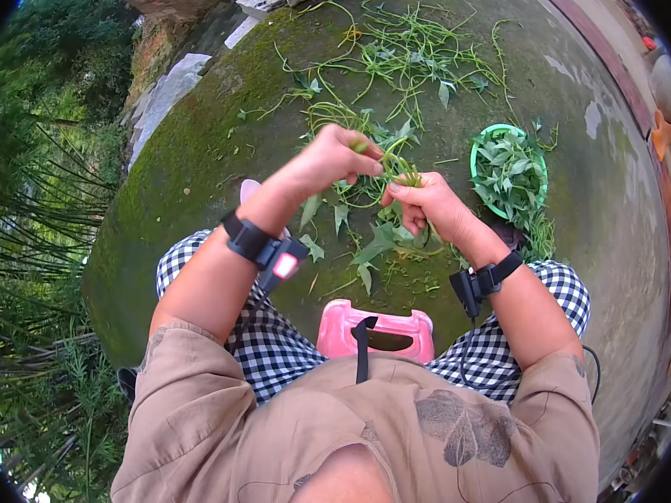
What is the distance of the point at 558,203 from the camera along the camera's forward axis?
0.675 m

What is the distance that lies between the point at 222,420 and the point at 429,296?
0.713 meters

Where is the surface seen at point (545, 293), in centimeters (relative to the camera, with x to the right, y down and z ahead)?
(25.9, 5.1, 23.8)

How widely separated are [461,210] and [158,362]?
38.6cm

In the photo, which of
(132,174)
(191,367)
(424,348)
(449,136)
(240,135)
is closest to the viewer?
(191,367)

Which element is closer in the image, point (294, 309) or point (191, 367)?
point (191, 367)

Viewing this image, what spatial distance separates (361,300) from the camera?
2.623 ft

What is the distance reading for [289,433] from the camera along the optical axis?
7.39 inches

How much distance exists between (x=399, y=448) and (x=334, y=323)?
491 mm

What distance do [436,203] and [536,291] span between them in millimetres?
172

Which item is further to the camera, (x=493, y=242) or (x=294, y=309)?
(x=294, y=309)

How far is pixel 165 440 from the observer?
120 mm

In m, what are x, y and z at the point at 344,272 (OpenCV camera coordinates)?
(0.029, 0.066, 0.808)

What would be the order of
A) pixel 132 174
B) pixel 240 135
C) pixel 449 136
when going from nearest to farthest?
pixel 449 136, pixel 240 135, pixel 132 174

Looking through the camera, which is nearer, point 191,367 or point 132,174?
point 191,367

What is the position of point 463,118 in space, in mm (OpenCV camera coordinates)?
(421, -434, 690)

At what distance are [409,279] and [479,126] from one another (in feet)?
1.862

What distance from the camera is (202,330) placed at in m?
0.256

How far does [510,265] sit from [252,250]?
0.316 metres

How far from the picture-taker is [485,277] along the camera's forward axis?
0.290 metres

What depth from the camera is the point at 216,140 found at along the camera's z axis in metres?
0.797

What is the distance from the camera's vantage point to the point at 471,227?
0.972ft

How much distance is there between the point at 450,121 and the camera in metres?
0.695
